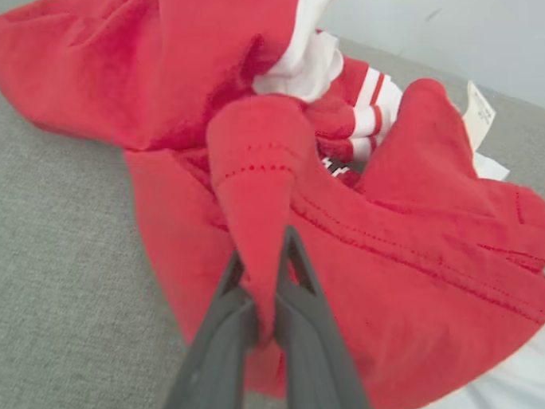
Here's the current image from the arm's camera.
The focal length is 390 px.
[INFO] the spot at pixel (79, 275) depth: 15.8 cm
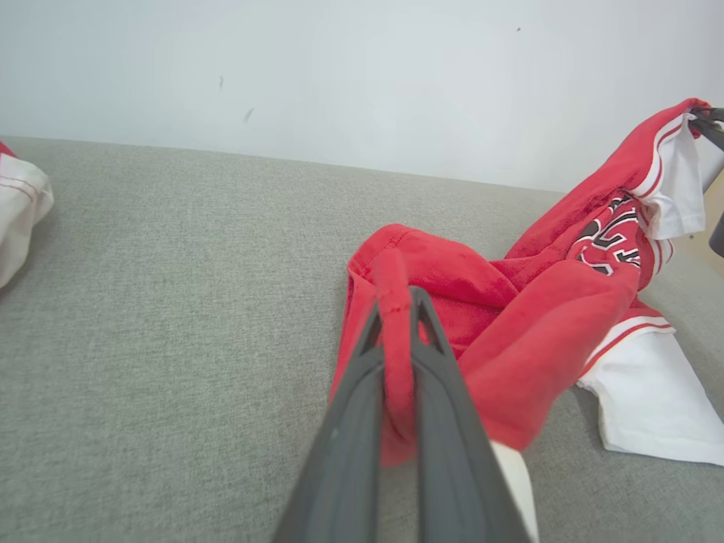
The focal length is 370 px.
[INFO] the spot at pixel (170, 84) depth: 44.9 cm
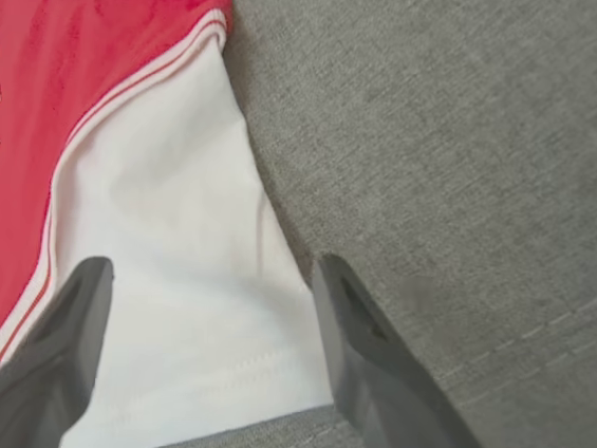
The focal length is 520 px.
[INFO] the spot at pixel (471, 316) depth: 11.6 cm
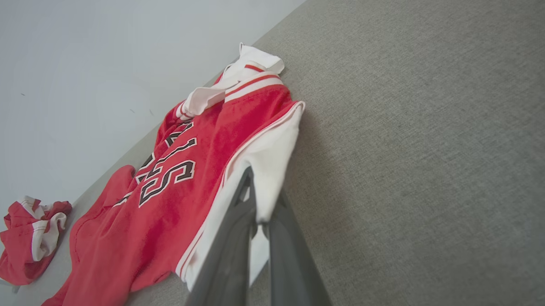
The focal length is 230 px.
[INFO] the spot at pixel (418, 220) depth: 11.4 cm
